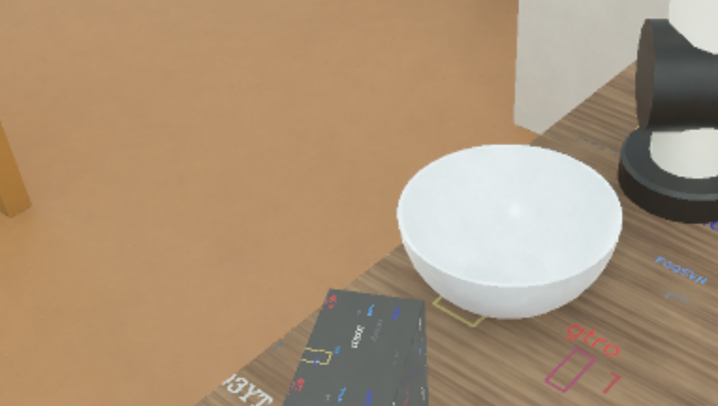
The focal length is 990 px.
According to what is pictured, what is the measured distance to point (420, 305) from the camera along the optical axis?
55.2 centimetres

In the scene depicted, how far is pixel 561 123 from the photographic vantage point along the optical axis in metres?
1.045

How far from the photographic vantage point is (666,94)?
83.8 cm

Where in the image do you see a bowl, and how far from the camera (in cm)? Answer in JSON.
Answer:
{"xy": [508, 228], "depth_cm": 89.9}

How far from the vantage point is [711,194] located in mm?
882

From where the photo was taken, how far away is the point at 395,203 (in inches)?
80.59

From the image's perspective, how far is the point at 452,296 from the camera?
2.563 ft

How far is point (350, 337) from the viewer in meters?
0.536

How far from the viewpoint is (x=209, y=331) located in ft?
5.897
